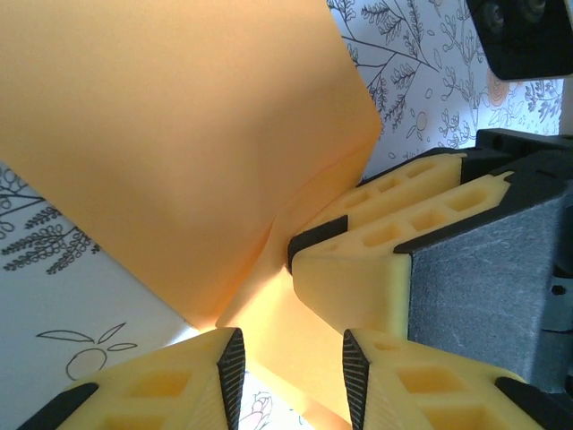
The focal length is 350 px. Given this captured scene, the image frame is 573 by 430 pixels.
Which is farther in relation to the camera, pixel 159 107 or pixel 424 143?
pixel 424 143

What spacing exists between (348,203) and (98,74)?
0.085m

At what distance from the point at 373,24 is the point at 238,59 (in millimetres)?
65

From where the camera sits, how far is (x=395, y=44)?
0.465 ft

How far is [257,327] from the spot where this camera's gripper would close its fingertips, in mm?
26

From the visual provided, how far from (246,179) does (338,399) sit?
0.107 meters

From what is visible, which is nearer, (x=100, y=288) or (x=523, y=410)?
(x=523, y=410)

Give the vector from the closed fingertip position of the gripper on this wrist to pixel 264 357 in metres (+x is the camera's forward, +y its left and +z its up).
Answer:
(0.027, 0.011, -0.015)

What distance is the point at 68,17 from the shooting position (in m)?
0.070

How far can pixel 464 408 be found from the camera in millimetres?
57

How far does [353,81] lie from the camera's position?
12.9 centimetres

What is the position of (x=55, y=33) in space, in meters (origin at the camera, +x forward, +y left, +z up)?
(0.069, 0.047, 0.036)

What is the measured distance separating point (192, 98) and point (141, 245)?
4.0cm

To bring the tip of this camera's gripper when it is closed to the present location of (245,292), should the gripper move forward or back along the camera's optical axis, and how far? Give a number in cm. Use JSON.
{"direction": "forward", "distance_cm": 1.8}

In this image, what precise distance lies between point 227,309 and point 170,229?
0.032m

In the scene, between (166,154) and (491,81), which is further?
(491,81)

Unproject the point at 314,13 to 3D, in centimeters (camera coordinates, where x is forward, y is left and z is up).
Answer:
(11.1, -0.8, 6.5)

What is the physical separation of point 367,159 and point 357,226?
0.137ft

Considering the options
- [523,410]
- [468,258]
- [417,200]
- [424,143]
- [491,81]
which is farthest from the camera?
[491,81]

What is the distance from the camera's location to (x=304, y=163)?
11.9 cm

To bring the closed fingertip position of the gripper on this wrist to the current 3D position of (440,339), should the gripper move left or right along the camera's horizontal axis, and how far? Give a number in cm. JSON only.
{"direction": "right", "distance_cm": 3.6}

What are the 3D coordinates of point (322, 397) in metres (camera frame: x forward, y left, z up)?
(0.145, -0.014, -0.076)

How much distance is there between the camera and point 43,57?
6.8 centimetres

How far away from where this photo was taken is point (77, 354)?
0.082 metres

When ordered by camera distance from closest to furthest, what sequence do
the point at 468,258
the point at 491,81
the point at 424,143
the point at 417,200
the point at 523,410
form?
the point at 523,410 < the point at 468,258 < the point at 417,200 < the point at 424,143 < the point at 491,81

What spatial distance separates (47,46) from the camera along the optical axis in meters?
0.068

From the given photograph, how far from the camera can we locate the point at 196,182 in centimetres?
9.4
